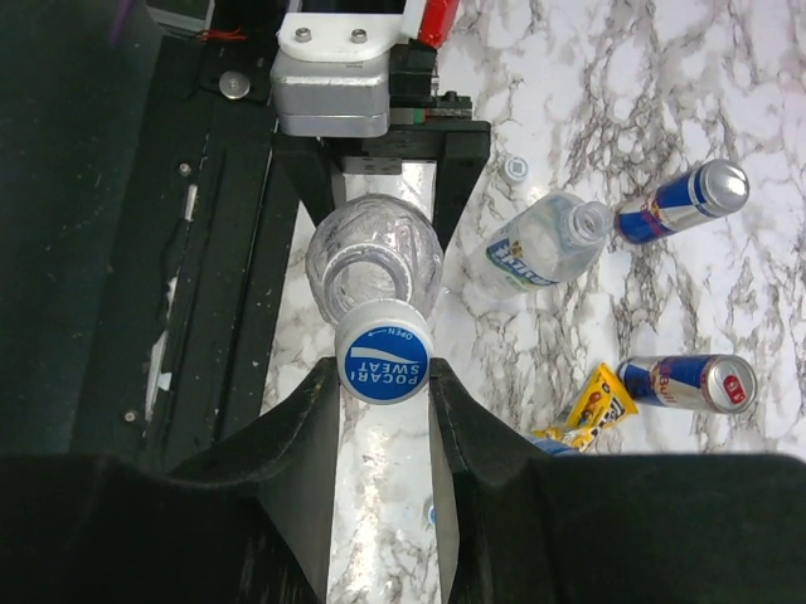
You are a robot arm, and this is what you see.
Which direction, right or left in the image, do you nudge the yellow candy packet @ x=602, y=403 to move it nearer the white bottle cap @ x=384, y=349? left
If the yellow candy packet @ x=602, y=403 were pushed sideways toward the image's nearest edge, would it go left or right? right
